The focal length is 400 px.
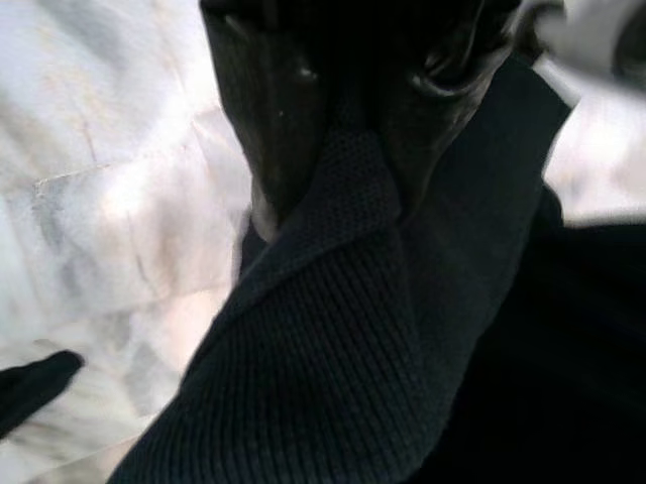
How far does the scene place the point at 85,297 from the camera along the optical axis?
0.81 metres

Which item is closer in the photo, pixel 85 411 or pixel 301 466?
pixel 301 466

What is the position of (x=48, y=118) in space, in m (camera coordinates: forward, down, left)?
(0.689, -0.228, 0.471)

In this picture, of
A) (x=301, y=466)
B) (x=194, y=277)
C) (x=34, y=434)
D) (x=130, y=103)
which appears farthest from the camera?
(x=34, y=434)

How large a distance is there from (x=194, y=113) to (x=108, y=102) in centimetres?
14.6

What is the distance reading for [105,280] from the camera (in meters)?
0.80

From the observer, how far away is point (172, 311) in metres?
0.82

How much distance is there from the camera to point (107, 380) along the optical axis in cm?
87.8

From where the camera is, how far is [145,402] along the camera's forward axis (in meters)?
0.90

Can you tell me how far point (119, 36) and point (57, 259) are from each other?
432 mm

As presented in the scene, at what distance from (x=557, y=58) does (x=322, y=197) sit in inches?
25.37

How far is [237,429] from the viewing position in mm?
57

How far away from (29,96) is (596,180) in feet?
3.40

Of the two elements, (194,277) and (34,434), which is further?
(34,434)

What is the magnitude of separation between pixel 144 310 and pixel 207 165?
33.0cm

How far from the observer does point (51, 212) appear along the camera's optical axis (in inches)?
29.38

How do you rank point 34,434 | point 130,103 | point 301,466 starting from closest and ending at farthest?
point 301,466 → point 130,103 → point 34,434

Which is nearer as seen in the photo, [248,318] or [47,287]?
[248,318]

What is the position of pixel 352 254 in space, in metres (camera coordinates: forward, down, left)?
(0.059, 0.001, -0.004)

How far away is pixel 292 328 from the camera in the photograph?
0.198 ft

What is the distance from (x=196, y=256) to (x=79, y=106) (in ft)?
1.07

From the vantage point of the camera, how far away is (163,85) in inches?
26.58

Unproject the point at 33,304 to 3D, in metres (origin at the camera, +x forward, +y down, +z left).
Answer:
(0.815, 0.110, 0.588)
